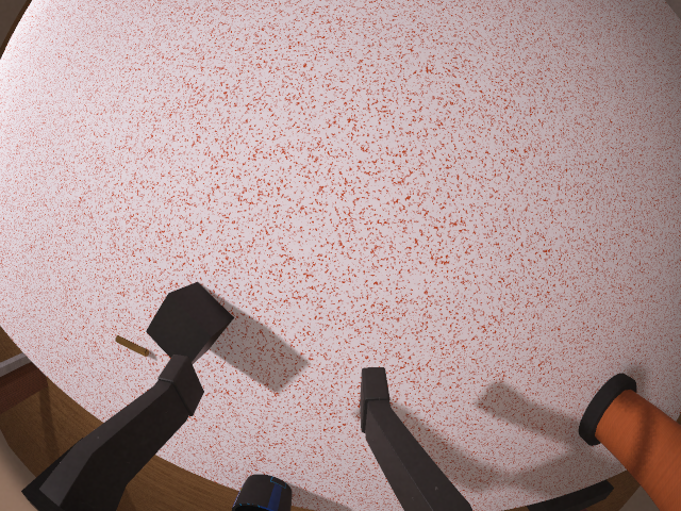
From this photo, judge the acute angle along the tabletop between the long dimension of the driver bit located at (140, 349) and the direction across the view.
about 12°
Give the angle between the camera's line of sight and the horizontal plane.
about 84°
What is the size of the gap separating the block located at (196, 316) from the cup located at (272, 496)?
about 5 in
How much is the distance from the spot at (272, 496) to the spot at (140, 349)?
about 7 in
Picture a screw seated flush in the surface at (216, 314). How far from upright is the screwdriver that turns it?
about 90°
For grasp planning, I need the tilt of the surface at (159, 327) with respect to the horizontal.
about 0°
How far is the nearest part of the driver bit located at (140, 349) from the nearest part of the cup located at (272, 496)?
about 6 in
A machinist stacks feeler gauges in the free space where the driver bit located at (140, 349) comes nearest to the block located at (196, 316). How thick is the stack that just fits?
about 2 in
